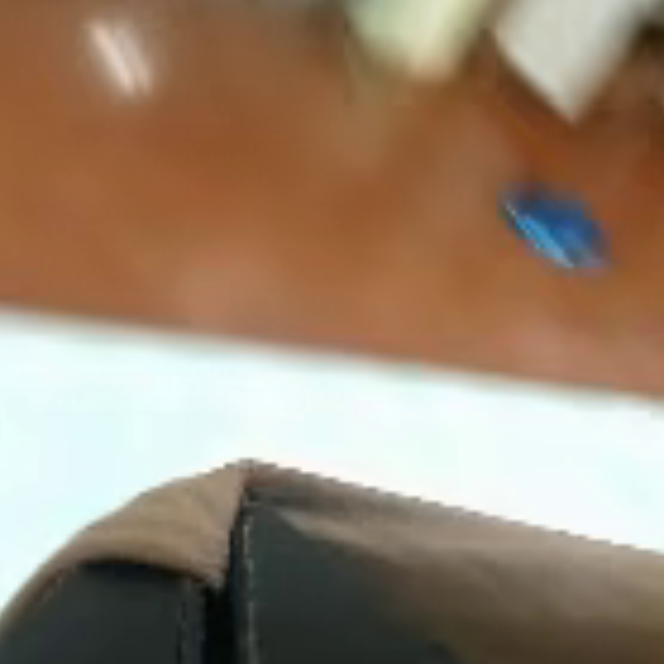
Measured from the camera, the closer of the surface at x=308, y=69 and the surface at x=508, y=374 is the surface at x=508, y=374.
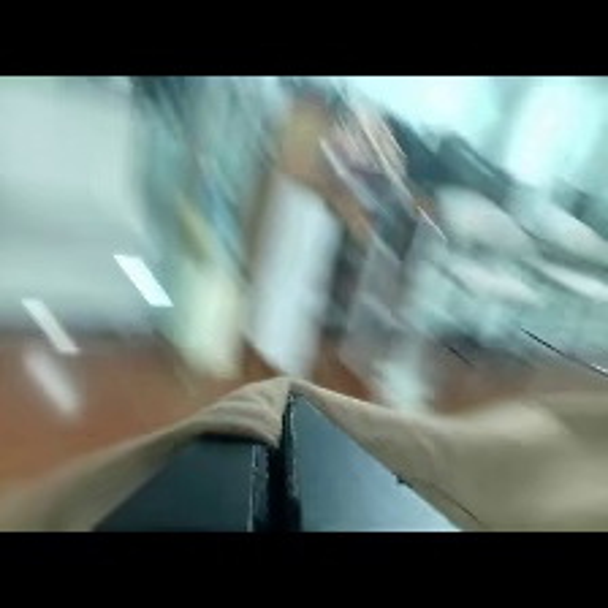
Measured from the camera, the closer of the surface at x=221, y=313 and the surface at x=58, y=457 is the surface at x=58, y=457.
